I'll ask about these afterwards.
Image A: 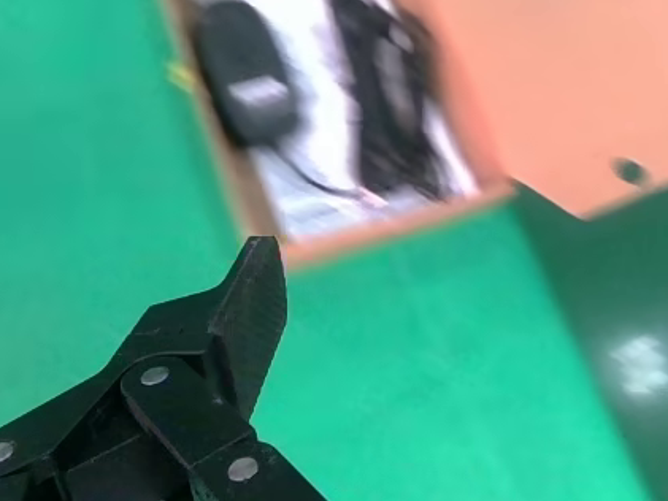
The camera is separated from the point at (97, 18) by 49 centimetres.
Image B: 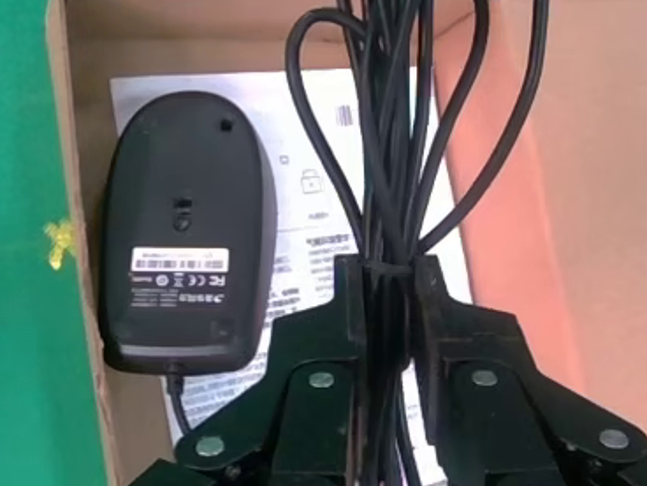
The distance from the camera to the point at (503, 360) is 12 centimetres.
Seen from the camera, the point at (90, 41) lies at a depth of 29 centimetres.
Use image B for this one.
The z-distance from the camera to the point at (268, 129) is 32 centimetres.
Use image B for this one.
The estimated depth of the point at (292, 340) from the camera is 13 centimetres.
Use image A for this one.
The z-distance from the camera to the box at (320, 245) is 43 centimetres.
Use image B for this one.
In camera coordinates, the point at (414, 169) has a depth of 15 centimetres.
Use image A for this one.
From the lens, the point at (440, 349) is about 47 centimetres away.
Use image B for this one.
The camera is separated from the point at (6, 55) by 28 centimetres.
